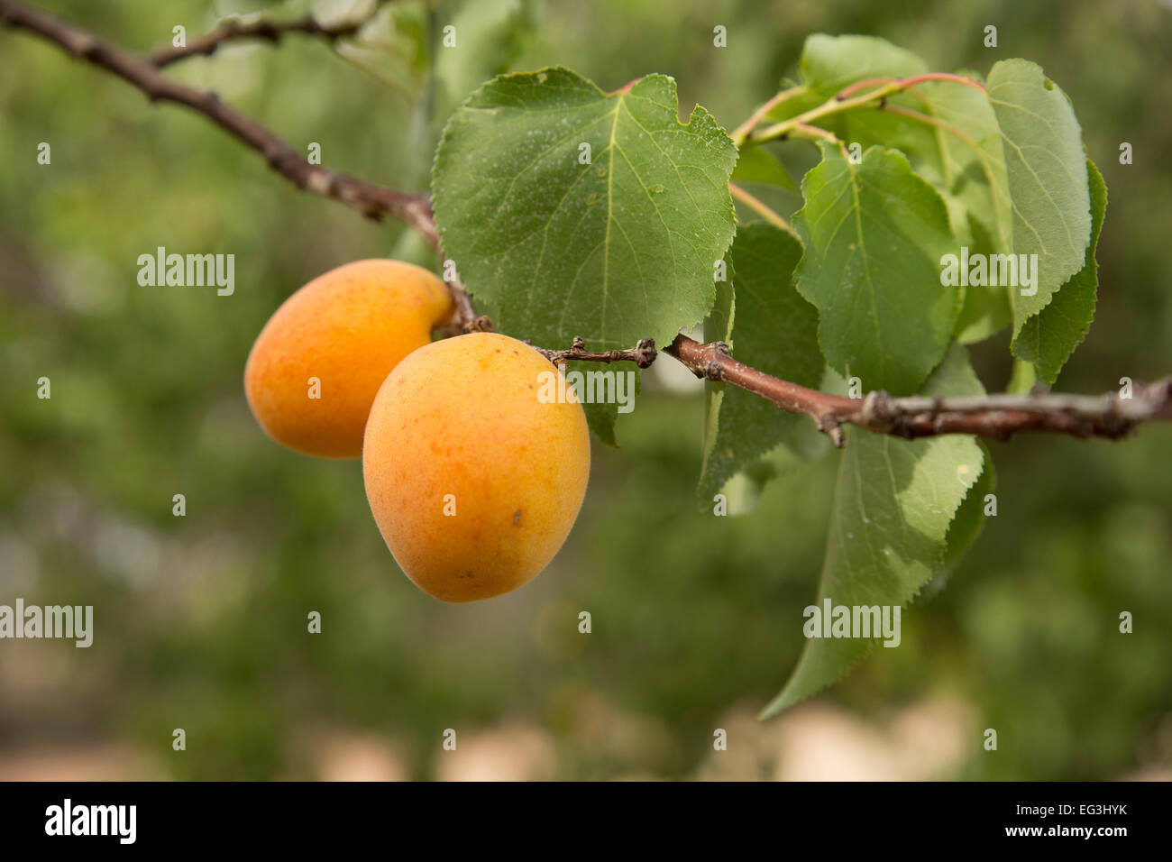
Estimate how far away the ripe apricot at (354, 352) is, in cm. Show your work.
Edge pixels: (397, 260), (278, 443)
Actual size ~ 4.2 cm
Apparent size = sqrt((397 - 278)**2 + (443 - 260)**2) = 218 px
Focal length ~ 3610 px
Depth = focal length * actual size / apparent size = 3610 * 4.2 / 218 = 69.6 cm
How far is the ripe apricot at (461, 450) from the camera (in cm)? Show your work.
Edge pixels: (475, 332), (475, 601)
Actual size ~ 4.9 cm
Apparent size = 601 - 332 = 269 px
Depth = focal length * actual size / apparent size = 3610 * 4.9 / 269 = 65.8 cm
